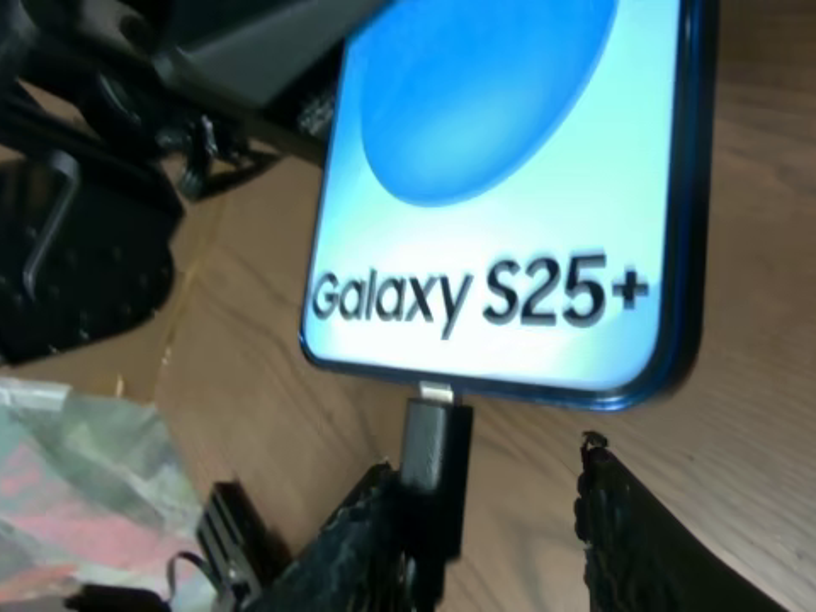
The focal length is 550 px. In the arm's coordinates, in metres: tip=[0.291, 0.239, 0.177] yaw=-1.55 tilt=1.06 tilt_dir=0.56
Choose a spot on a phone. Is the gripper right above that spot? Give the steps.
Phone: at (505, 281)
Going straight down, the gripper lands at: (791, 532)
Error right in the image ≈ 0.028 m, ignoring height (the point only appears left of the landing spot because of the viewpoint)
Error up in the image ≈ 0.024 m
Image right, in the arm's axes = (cos(yaw), sin(yaw)) = (cos(-1.55), sin(-1.55)) = (0.021, -1.000)
Image up, in the arm's axes = (-sin(yaw), cos(yaw)) = (1.000, 0.021)
Move = error right × image right + error up × image up = 0.028 × (0.021, -1.000) + 0.024 × (1.000, 0.021) = (0.025, -0.027) m
New position = tip + move = (0.291, 0.239) + (0.025, -0.027) = (0.316, 0.212) m
Length of the move = √(0.025² + (-0.027)²) = 0.037 m
Lined up (within 0.02 m)? 0.037 ≥ 0.02, so no
